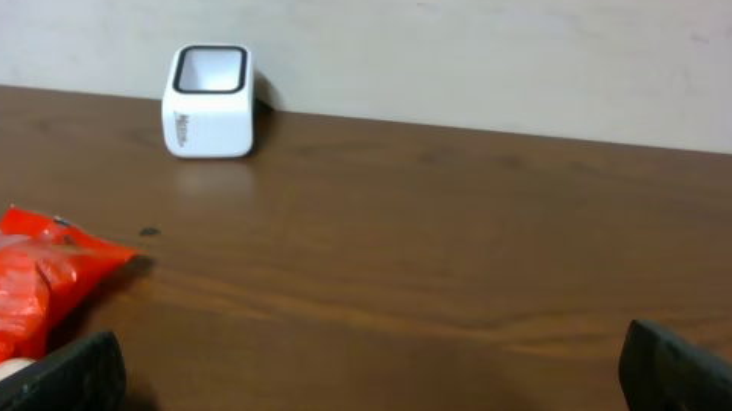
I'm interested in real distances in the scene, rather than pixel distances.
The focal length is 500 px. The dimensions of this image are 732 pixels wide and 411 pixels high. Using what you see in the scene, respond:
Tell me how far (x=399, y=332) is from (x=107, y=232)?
0.246 meters

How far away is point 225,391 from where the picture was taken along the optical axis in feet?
0.912

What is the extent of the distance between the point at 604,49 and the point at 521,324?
34.7 cm

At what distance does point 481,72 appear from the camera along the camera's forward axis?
0.551m

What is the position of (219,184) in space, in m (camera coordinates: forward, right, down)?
(0.460, -0.136, -0.019)

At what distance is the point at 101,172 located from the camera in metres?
0.467

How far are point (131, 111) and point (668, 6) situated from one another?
0.605 metres

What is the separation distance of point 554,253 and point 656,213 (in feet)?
0.439

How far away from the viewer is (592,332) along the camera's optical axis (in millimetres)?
326

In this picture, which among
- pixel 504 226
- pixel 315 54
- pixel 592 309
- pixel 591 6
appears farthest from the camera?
pixel 315 54

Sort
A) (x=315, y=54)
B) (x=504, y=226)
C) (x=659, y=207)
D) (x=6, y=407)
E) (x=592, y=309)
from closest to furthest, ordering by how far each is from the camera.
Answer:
(x=6, y=407)
(x=592, y=309)
(x=504, y=226)
(x=659, y=207)
(x=315, y=54)

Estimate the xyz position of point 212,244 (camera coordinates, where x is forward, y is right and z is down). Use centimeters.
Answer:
(38.7, -12.0, 3.0)

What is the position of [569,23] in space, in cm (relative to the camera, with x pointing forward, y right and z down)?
(51.2, 21.4, -19.1)

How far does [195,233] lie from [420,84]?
30.9cm

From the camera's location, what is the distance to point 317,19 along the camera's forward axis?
0.543 m

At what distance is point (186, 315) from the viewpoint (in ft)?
1.061

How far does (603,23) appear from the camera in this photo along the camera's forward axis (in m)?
0.508

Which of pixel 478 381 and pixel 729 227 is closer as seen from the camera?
pixel 478 381

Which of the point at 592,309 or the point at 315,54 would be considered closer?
the point at 592,309

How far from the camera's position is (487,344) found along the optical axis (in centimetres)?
31.5

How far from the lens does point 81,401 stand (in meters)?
0.082

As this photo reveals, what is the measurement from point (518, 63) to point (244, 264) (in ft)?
1.214

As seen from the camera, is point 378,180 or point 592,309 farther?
point 378,180
